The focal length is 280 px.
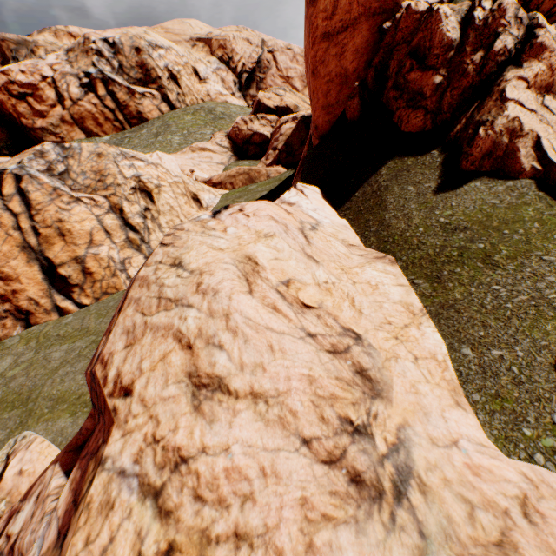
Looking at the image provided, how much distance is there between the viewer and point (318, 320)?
3146 mm

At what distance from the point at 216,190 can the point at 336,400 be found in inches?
926

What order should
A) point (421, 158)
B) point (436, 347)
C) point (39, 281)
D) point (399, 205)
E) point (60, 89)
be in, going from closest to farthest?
point (436, 347) → point (399, 205) → point (421, 158) → point (39, 281) → point (60, 89)

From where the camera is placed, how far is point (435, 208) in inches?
185

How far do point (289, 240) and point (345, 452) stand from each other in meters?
2.56

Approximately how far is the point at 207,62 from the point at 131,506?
79830 mm

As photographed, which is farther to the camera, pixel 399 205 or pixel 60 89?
pixel 60 89

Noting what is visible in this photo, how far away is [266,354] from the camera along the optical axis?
2.74m

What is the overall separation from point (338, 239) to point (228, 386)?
3.29 metres

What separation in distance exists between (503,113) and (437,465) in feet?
17.5

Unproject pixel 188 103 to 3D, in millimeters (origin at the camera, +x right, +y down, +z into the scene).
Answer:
(-17787, -34794, 55531)

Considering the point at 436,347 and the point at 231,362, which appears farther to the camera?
the point at 436,347

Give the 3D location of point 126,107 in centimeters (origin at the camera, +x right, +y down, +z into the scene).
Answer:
(-2585, -2911, 4741)

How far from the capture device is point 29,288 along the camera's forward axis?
1373cm

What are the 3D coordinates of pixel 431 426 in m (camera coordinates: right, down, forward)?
(1.43, 1.38, 2.59)

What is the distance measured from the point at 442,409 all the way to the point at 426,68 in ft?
20.8

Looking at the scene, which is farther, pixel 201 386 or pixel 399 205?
pixel 399 205

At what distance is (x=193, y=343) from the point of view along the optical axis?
2.67 meters

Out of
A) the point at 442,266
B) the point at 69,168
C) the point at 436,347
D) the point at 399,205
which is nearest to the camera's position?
the point at 436,347

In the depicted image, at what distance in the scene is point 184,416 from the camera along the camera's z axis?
2406 mm

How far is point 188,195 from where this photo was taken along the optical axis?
20.2m

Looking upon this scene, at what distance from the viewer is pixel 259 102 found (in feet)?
108

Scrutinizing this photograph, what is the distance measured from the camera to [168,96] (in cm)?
5075
